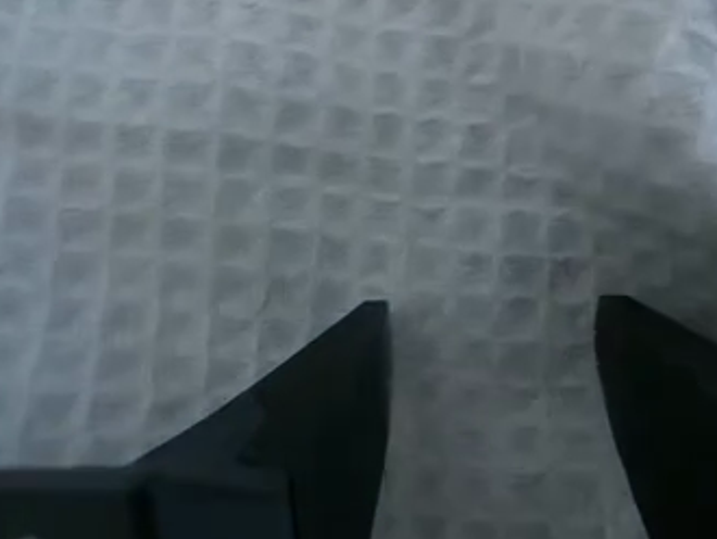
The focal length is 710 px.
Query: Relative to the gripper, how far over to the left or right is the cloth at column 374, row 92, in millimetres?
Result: 18 millimetres to the left
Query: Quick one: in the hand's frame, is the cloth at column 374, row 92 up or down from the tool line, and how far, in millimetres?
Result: 34 millimetres up
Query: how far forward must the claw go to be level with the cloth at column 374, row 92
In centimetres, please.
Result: 1.7 centimetres
